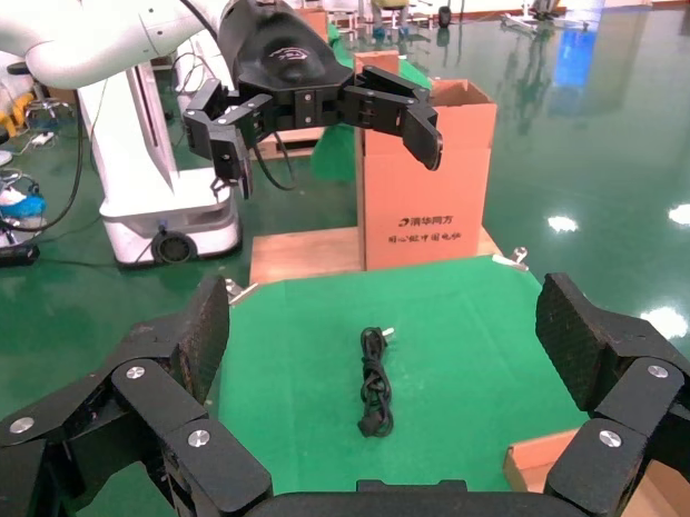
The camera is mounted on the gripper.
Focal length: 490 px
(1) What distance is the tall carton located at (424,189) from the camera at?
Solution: 156 centimetres
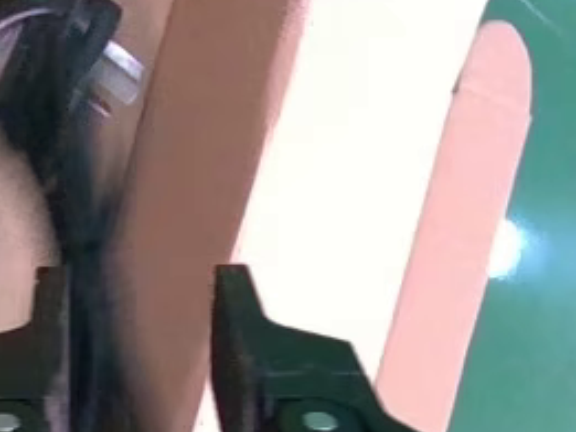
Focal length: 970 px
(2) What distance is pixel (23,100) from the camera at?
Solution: 26 centimetres
